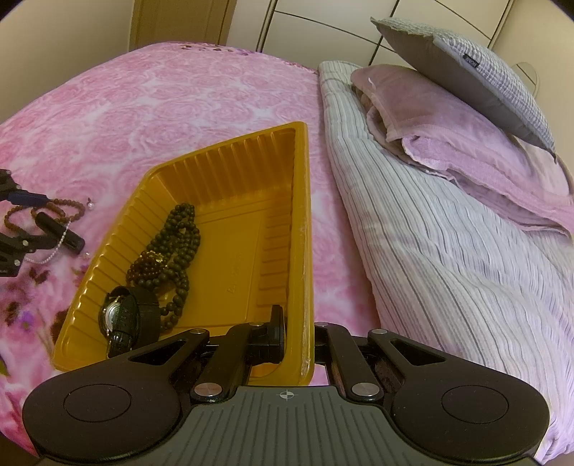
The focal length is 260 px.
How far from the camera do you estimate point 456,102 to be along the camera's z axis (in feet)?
1.22

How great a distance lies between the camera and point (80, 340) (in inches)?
6.63

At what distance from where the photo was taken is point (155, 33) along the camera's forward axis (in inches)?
60.39

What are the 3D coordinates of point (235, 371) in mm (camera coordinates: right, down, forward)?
(-14, 33, 66)

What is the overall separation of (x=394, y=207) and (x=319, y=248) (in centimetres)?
11.6

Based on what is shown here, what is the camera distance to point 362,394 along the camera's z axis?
2.08 inches

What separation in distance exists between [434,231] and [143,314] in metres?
0.30

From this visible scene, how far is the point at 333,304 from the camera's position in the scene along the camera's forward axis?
1.005 ft

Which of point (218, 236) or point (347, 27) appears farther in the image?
point (347, 27)

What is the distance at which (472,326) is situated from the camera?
180 millimetres

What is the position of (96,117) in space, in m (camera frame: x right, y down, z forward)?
(-0.416, -0.287, 0.427)

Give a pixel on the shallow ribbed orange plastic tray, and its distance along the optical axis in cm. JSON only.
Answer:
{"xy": [305, 222], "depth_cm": 14.8}

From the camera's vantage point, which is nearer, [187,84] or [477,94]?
[477,94]

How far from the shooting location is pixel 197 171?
306 mm

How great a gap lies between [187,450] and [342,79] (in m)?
0.93

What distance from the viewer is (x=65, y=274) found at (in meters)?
0.22

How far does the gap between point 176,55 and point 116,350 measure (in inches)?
43.35

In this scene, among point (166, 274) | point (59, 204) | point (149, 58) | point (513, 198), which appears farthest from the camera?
point (149, 58)
